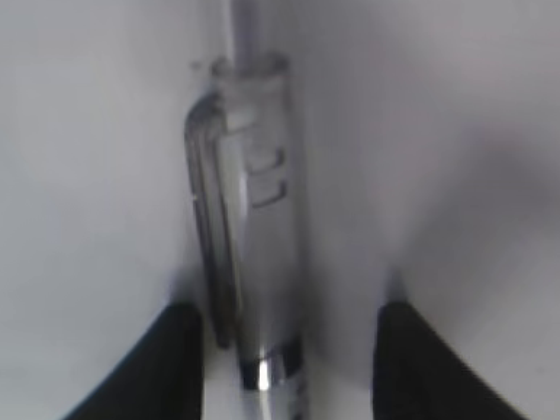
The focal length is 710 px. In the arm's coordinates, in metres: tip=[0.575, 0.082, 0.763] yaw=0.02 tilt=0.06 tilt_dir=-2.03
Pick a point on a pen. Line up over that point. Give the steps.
Pen: pixel (241, 141)
Spot straight below the gripper: (290, 356)
Gap right in the picture ≈ -0.007 m
Gap up in the picture ≈ 0.043 m
Picture right, in the arm's axes = (cos(yaw), sin(yaw)) = (cos(0.02), sin(0.02)) = (1.000, 0.020)
Picture up, in the arm's axes = (-sin(yaw), cos(yaw)) = (-0.020, 1.000)
Move = gap right × picture right + gap up × picture up = -0.007 × (1.000, 0.020) + 0.043 × (-0.020, 1.000) = (-0.008, 0.043) m
Goal = tip + move = (0.575, 0.082) + (-0.008, 0.043) = (0.567, 0.125) m
Length of the move = √((-0.008)² + 0.043²) = 0.044 m
Lined up to begin with (within 0.02 m)? 0.044 ≥ 0.02, so no
